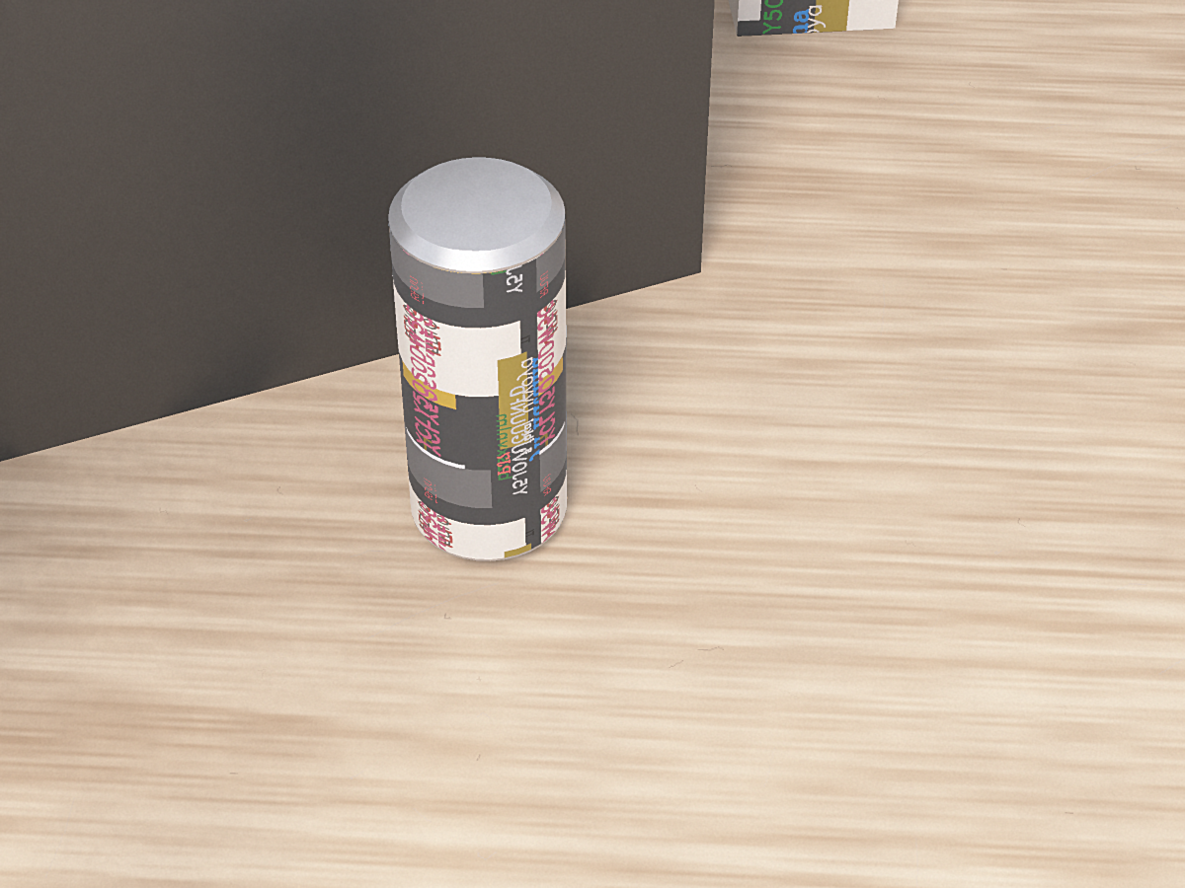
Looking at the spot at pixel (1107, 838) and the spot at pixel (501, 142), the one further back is the spot at pixel (501, 142).
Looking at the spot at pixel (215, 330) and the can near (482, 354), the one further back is the spot at pixel (215, 330).
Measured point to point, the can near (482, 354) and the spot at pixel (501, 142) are 5 inches apart.
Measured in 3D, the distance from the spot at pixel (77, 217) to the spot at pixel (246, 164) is 2 inches.
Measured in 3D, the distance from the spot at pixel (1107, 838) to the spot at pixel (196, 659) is 11 inches.
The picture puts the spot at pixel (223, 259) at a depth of 29 inches.
